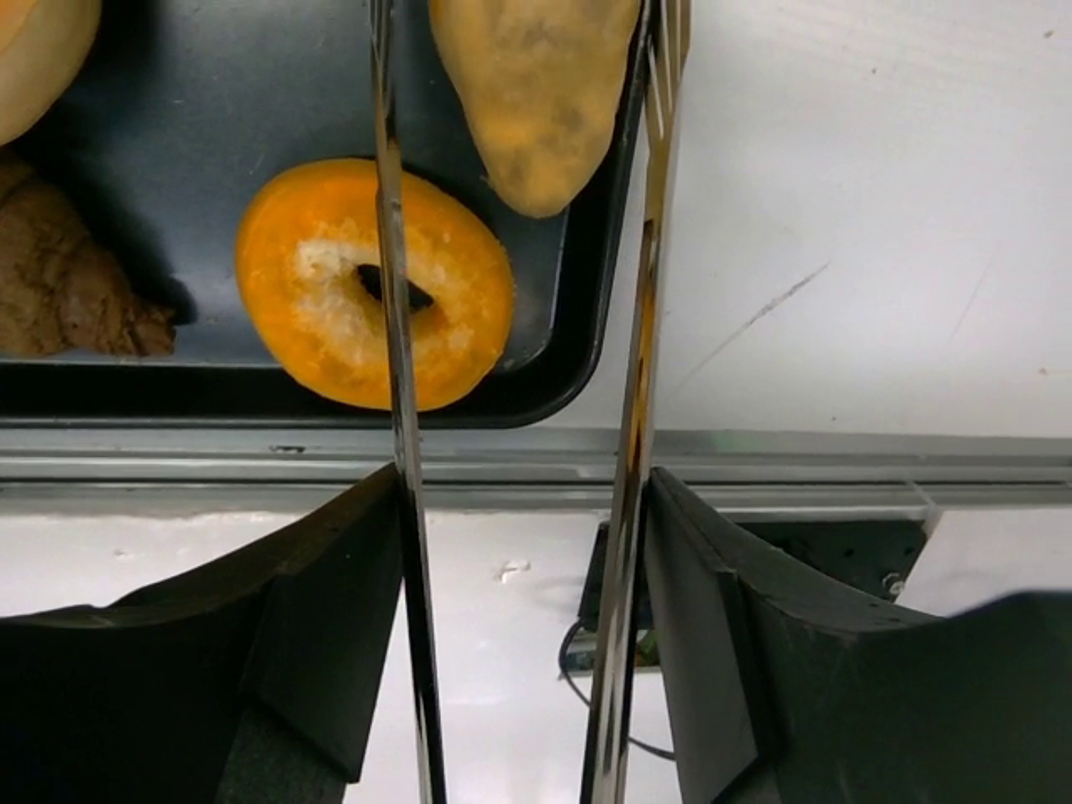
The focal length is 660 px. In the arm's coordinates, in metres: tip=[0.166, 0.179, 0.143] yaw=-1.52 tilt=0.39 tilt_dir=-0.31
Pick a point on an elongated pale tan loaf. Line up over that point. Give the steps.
Elongated pale tan loaf: at (536, 92)
Spot straight below the gripper: (496, 317)
Gap right in the picture: about 0.015 m
Gap up in the picture: about 0.073 m
Picture right, in the arm's axes = (cos(yaw), sin(yaw)) = (cos(-1.52), sin(-1.52)) = (0.051, -0.999)
Picture up, in the arm's axes = (-sin(yaw), cos(yaw)) = (0.999, 0.051)
Move = gap right * picture right + gap up * picture up = 0.015 * (0.051, -0.999) + 0.073 * (0.999, 0.051) = (0.074, -0.011) m
New position = tip + move = (0.166, 0.179) + (0.074, -0.011) = (0.240, 0.168) m
Distance to move = sqrt(0.074^2 + (-0.011)^2) = 0.075 m
Lined up before moving (within 0.02 m)? 0.075 >= 0.02, so no
